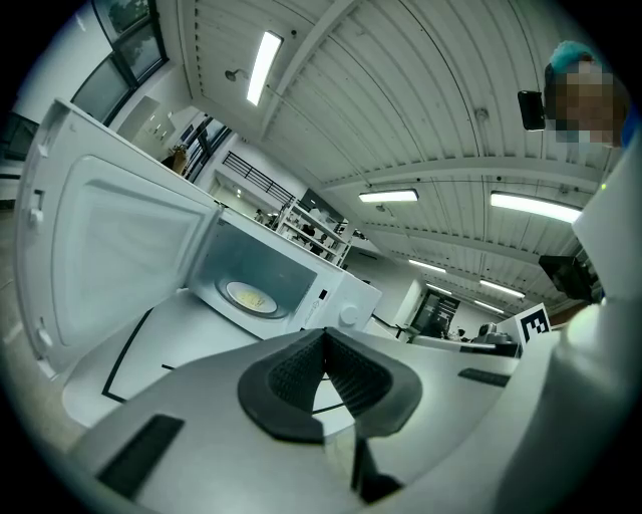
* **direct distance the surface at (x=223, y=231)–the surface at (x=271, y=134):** 339.4 cm
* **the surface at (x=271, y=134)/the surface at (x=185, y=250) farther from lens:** the surface at (x=271, y=134)
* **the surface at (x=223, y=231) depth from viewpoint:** 40.0 cm
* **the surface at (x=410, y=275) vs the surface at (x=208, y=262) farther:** the surface at (x=410, y=275)
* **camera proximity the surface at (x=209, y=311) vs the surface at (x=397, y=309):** the surface at (x=209, y=311)
